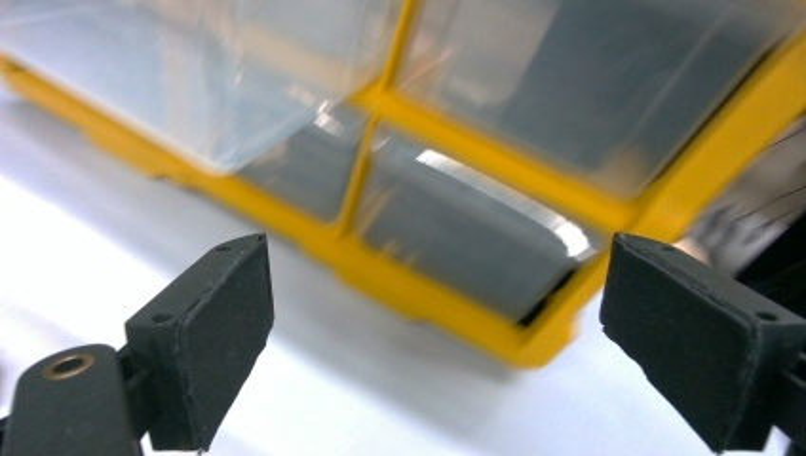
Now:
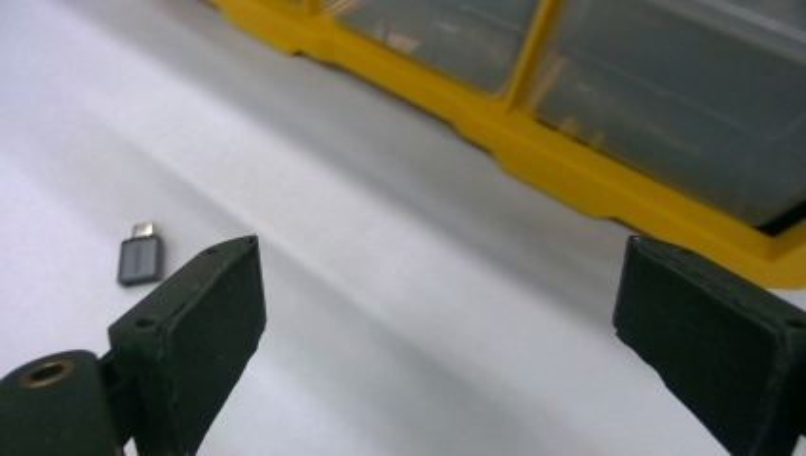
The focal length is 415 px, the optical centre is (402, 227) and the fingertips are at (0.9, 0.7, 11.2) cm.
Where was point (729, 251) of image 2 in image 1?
[501, 340]
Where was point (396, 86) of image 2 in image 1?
[252, 211]
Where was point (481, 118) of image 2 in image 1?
[323, 241]
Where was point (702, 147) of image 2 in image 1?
[483, 256]
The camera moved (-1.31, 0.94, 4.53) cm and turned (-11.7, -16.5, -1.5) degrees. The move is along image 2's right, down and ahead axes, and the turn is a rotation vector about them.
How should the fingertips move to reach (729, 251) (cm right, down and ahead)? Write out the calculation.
Same point in image 1: (501, 340)
Lens distortion: small
With the camera's turn undone = (501, 340) rotated by (11.7, 16.5, 1.5) degrees = (632, 264)
Parallax in x = 632 - 729 = -97 px
Pixels from centre = 632 - 402 = 230 px
Depth = (focal length · move right - pixels from centre · move ahead) / parallax = (415 · (-1.31) - 230 · 4.53) / (-97) = (-543.65 - 1041.9) / (-97) = -1585.55 / (-97) = 16.3 cm
Right of the camera ≈ 13.0 cm
Down from the camera ≈ 1.0 cm
Offset = (right, down, depth) - fingertips = (13.0, 1.0, 16.3) - (0.9, 0.7, 11.2) = (12.1, 0.3, 5.1) cm
Between the fingers? no
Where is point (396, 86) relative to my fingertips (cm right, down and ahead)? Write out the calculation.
Same point in image 1: (252, 211)
Lens distortion: small
With the camera's turn undone = (252, 211) rotated by (11.7, 16.5, 1.5) degrees = (377, 125)
Parallax in y = 125 - 86 = 39 px
Pixels from centre = 125 - 227 = -102 px
Depth = (focal length · move down - pixels from centre · move ahead) / parallax = (415 · 0.94 - (-102) · 4.53) / 39 = (390.1 - (-462.06)) / 39 = 852.16 / 39 = 21.9 cm
Right of the camera = (x - centre x) · depth / focal length = (396 - 402) · 21.9 / 415 = -0.3 cm
Down from the camera = (y - centre y) · depth / focal length = (86 - 227) · 21.9 / 415 = -7.4 cm
Offset = (right, down, depth) - fingertips = (-0.3, -7.4, 21.9) - (0.9, 0.7, 11.2) = (-1.2, -8.1, 10.7) cm
Between the fingers? no
